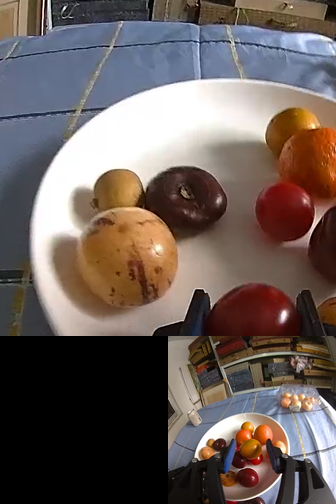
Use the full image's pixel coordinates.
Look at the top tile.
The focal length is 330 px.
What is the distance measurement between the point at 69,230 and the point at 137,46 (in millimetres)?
310

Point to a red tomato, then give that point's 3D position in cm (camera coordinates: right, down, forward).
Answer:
(252, 325), at (2.5, 4.9, 9.3)

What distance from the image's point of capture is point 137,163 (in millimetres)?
213

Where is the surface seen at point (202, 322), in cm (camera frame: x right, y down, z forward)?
(1.0, 5.1, 10.2)

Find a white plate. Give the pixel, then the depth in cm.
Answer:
(197,128), 24.1 cm

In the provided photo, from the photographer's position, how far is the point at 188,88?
9.70 inches

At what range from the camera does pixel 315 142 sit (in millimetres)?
171

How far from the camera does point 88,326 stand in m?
0.116

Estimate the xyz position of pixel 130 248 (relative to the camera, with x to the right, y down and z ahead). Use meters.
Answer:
(-0.015, 0.030, 0.126)

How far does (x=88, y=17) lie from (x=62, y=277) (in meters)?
1.231

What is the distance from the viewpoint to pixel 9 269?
0.168m

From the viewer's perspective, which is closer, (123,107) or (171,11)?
(123,107)

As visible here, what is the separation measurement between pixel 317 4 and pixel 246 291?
1272 mm

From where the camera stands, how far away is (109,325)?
125 millimetres

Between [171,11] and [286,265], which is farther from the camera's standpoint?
[171,11]

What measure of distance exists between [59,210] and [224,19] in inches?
45.51

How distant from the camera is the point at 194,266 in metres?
0.160

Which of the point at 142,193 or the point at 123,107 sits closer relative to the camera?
the point at 142,193

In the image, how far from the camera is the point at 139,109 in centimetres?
22.6
